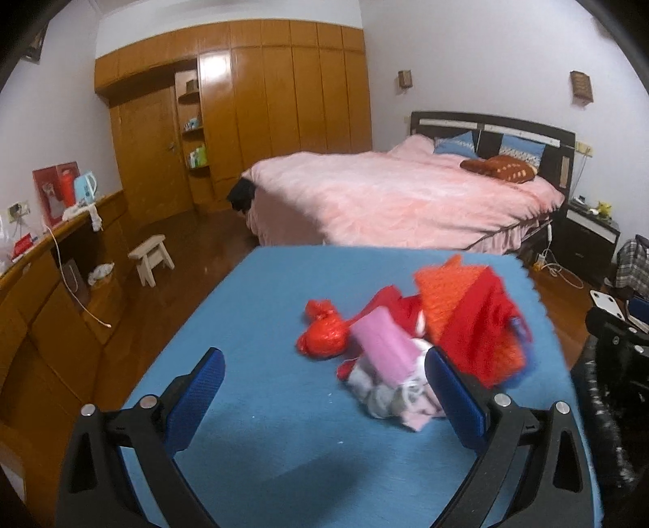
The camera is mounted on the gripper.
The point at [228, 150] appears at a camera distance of 2.439m.
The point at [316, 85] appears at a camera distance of 2.465m.
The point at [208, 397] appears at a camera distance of 0.090m.
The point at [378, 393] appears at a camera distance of 0.192m.
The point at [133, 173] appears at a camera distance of 2.365m.
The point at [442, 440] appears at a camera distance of 0.174m.
